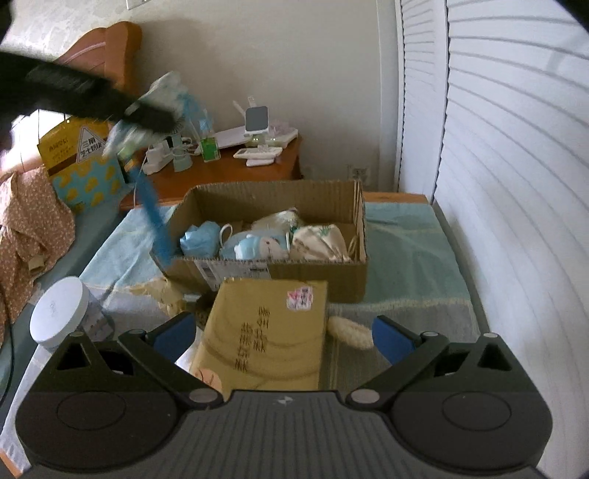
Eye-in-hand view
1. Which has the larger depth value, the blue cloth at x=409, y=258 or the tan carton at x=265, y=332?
The blue cloth, it's more distant.
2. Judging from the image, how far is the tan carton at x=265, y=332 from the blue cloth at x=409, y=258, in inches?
Approximately 8.1 in.
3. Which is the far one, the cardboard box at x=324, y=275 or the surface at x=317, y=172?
The surface at x=317, y=172 is the farther one.
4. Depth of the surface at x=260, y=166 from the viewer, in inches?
27.9 in or so.
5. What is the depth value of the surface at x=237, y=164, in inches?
29.0 in from the camera.
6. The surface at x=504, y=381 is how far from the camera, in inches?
About 2.0 in from the camera.
